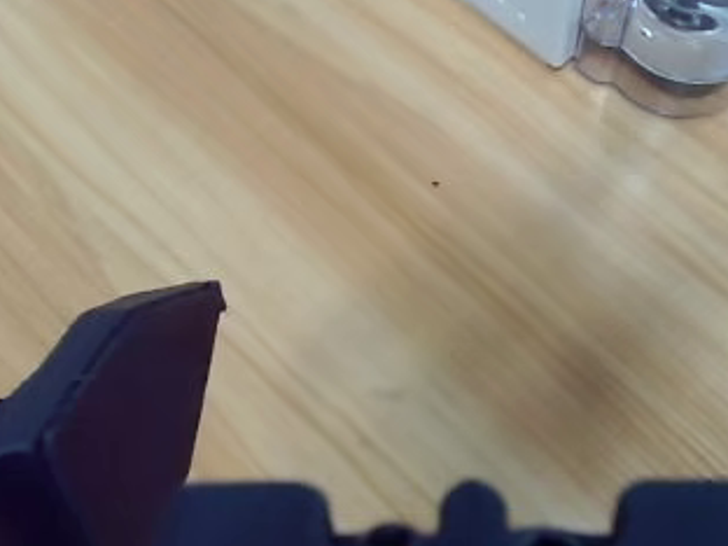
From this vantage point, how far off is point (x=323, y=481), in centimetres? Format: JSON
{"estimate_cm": 26.4}
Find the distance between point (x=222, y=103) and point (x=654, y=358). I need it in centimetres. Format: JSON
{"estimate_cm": 21.6}
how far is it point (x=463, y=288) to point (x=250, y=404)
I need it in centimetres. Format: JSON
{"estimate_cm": 9.6}
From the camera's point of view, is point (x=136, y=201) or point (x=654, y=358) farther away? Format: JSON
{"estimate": "point (x=136, y=201)"}
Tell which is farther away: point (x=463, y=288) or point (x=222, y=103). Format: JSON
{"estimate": "point (x=222, y=103)"}
